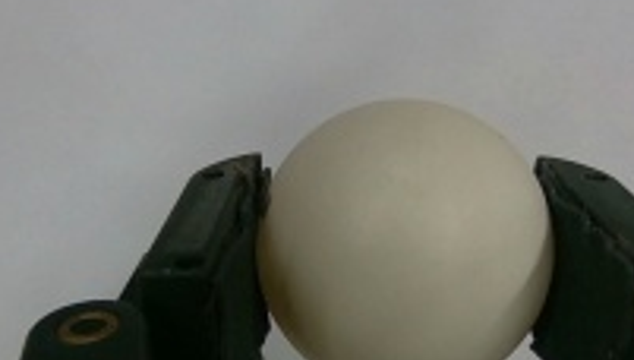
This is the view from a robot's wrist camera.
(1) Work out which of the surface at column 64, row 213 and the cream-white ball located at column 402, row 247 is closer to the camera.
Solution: The cream-white ball located at column 402, row 247
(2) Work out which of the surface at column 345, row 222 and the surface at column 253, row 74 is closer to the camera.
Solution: The surface at column 345, row 222
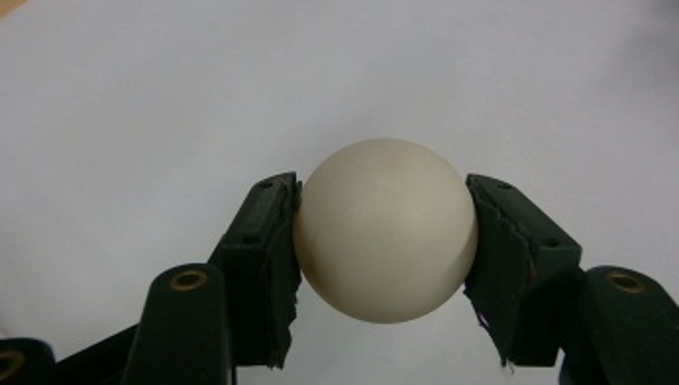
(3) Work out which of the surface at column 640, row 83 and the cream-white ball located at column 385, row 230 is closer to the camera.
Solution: The cream-white ball located at column 385, row 230
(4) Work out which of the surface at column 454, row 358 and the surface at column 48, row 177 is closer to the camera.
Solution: The surface at column 454, row 358
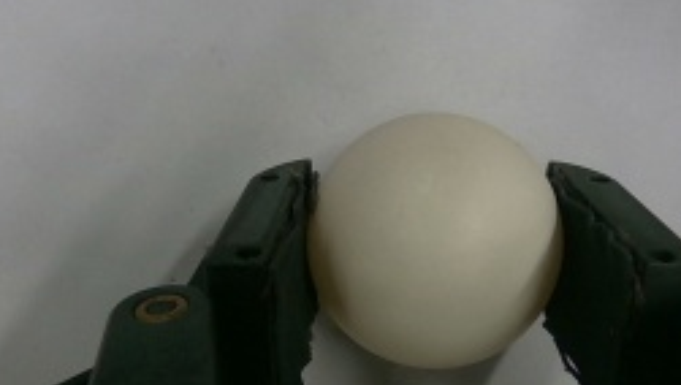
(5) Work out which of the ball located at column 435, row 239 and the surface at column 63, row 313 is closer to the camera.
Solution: The ball located at column 435, row 239
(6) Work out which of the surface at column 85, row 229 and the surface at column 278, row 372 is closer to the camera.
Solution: The surface at column 278, row 372
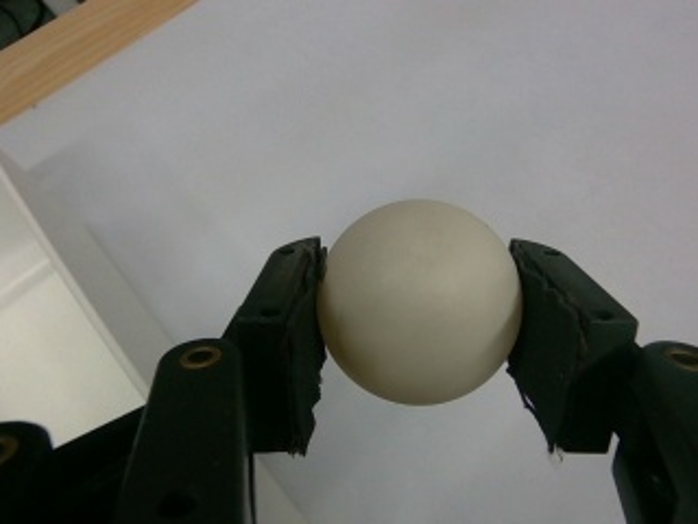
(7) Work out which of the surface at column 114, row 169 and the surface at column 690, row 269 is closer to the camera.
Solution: The surface at column 690, row 269
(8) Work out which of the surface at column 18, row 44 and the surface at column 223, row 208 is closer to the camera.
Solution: The surface at column 223, row 208
